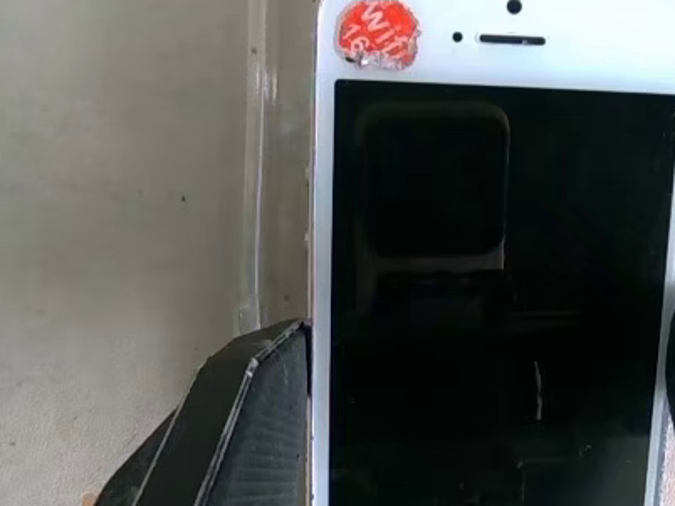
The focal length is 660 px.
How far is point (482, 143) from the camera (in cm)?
9.6
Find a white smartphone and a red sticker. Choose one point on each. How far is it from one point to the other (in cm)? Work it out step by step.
White smartphone: at (507, 111), depth ≈ 9.6 cm
Red sticker: at (376, 27), depth ≈ 9.4 cm
Offset in the image plane ≈ 2.2 cm
Depth offset = 9.6 - 9.4 = 0.2 cm
Total distance = sqrt(offset in the image plane^2 + depth offset^2) = sqrt(2.2^2 + 0.2^2) = 2.2 cm
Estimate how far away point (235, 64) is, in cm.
11.4
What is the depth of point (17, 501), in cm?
11.6
